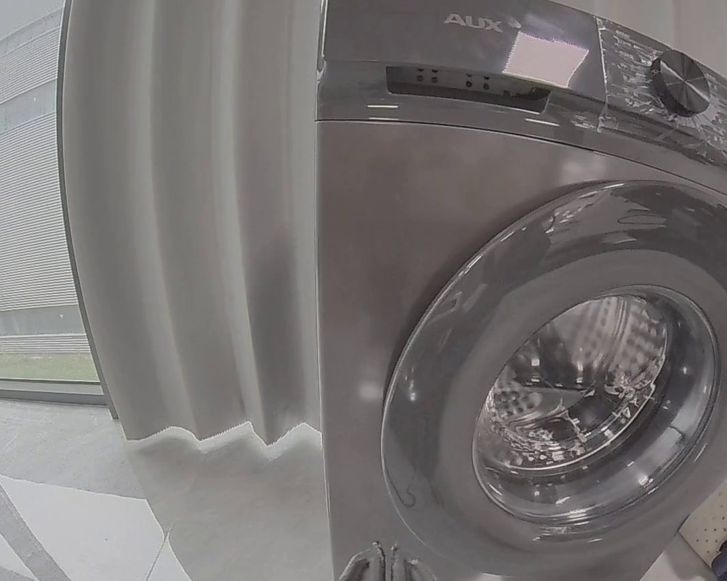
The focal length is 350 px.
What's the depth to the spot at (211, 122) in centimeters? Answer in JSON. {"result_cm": 76}
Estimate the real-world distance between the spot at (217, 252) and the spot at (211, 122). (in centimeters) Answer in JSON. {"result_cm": 30}
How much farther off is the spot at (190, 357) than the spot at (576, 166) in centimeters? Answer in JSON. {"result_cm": 60}
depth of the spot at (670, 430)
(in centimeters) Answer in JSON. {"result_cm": 33}
